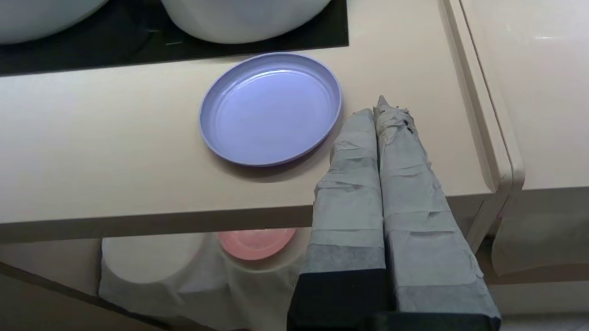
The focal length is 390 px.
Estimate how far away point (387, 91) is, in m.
0.548
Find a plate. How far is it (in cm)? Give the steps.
Location: (271, 109)
Edges: (199, 121), (341, 98)
Apparent span = √((341 − 199)² + (121 − 98)²) = 144 px
True span ≈ 19.5 cm
Distance from the camera = focal length × true span ÷ apparent span = 390 × 19.5 ÷ 144 = 52.8 cm
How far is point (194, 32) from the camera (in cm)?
61.8
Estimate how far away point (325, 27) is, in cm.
63.6
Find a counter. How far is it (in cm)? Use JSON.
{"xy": [77, 163], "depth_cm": 53.0}
